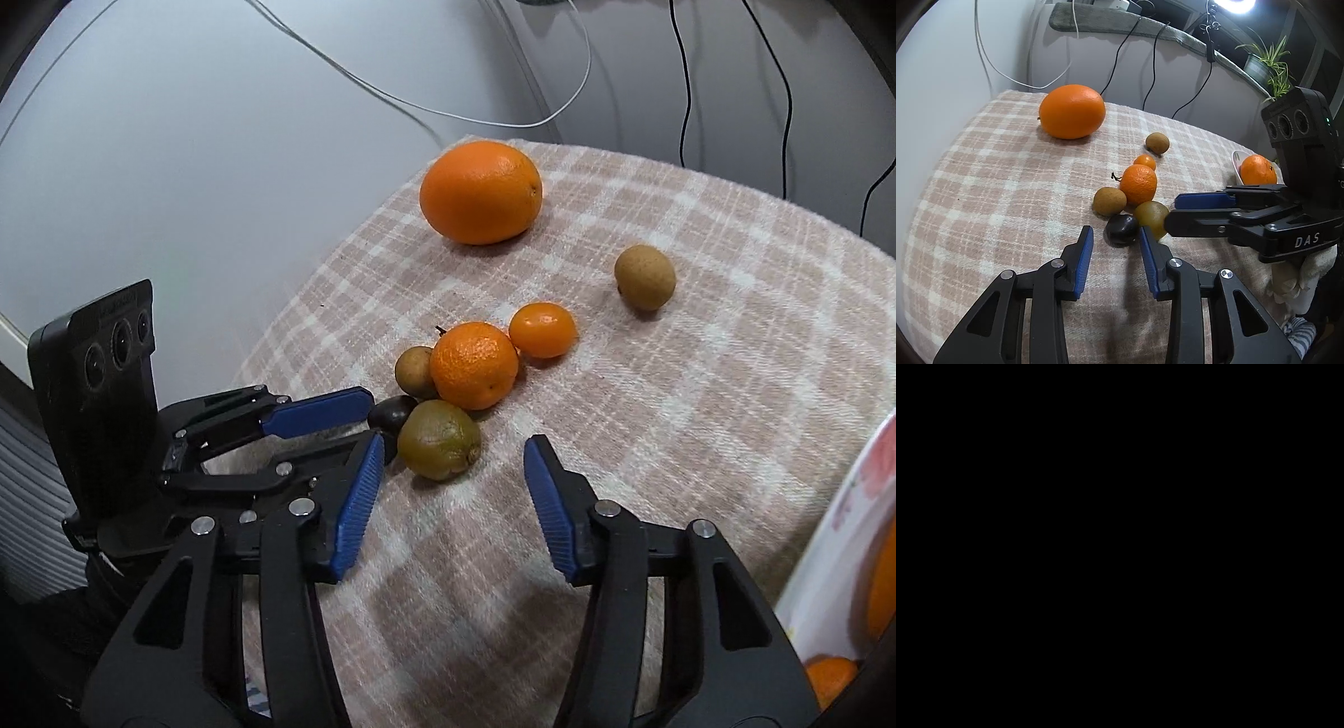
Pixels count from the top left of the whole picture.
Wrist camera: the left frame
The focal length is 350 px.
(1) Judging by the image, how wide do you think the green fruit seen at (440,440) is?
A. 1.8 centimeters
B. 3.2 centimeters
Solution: B.
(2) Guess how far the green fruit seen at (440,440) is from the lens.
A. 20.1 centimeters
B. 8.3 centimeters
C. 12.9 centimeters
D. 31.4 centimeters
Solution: C.
